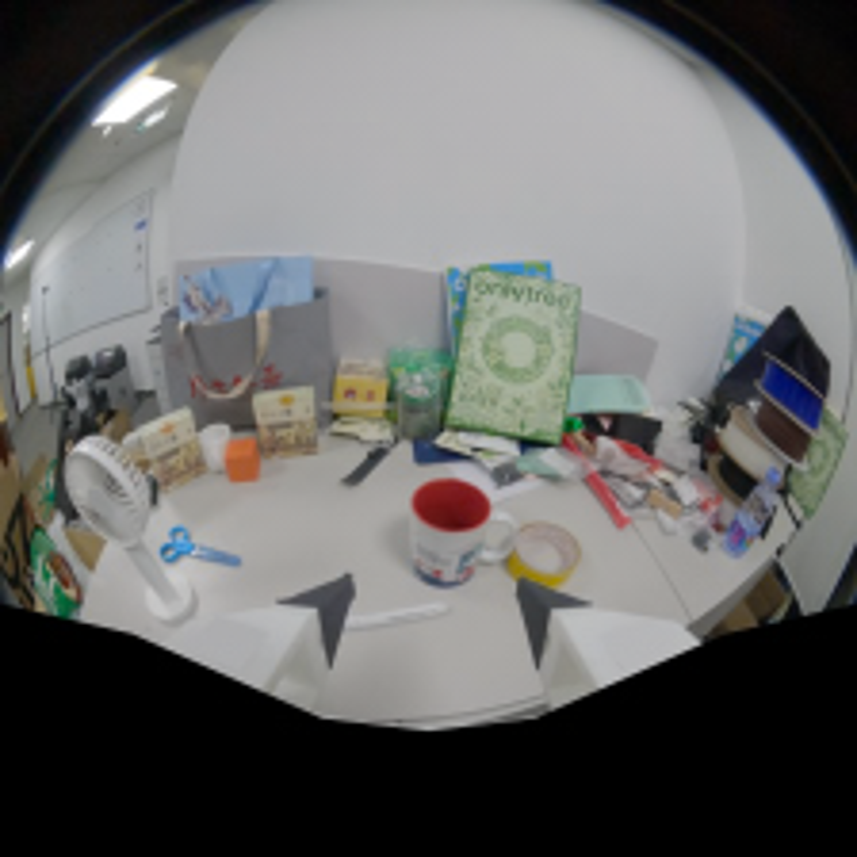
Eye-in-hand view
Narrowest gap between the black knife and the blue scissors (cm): 19
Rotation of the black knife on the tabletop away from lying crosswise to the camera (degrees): 67
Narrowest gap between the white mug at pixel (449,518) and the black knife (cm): 14
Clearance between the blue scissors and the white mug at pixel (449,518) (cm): 21
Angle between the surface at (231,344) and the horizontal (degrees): 83
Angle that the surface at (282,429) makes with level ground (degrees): 88
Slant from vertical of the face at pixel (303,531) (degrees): 90
